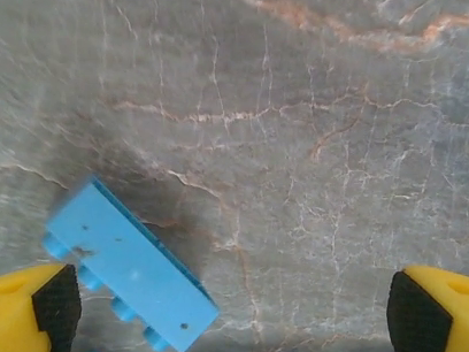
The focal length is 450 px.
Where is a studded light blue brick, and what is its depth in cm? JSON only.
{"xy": [121, 255], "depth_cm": 14.4}
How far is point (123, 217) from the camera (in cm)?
14.4
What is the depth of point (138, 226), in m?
0.156
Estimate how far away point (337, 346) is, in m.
0.204
